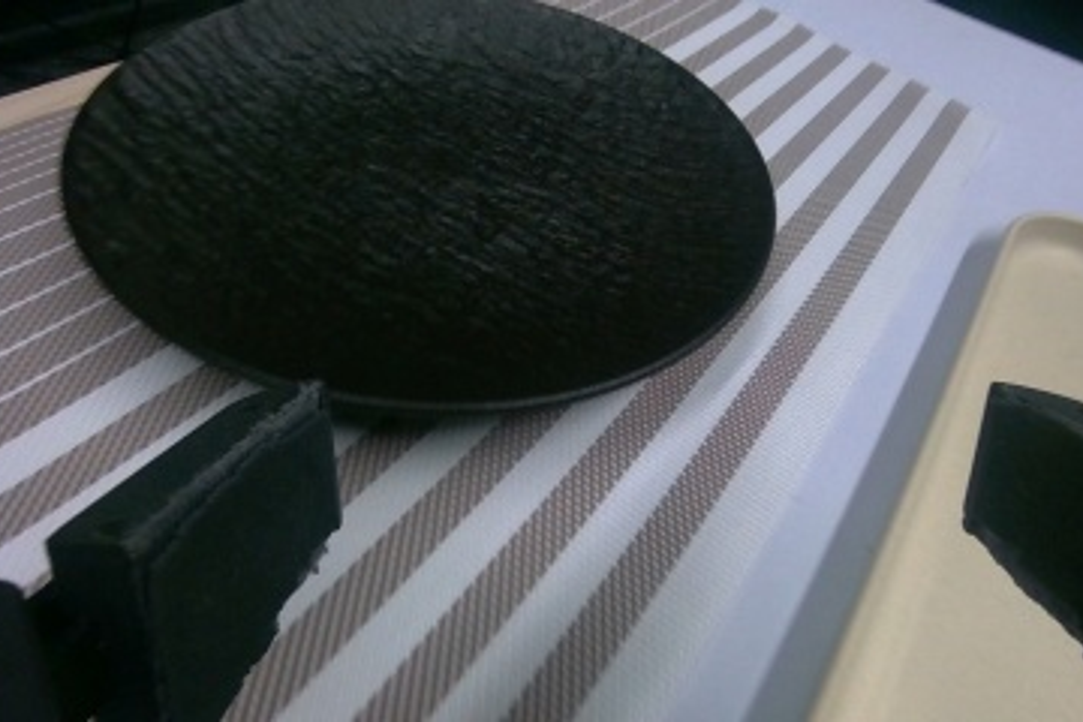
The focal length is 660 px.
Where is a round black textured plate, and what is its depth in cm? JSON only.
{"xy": [422, 203], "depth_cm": 20.4}
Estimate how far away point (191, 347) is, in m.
0.141
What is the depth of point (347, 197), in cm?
20.0
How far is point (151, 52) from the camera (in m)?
0.203
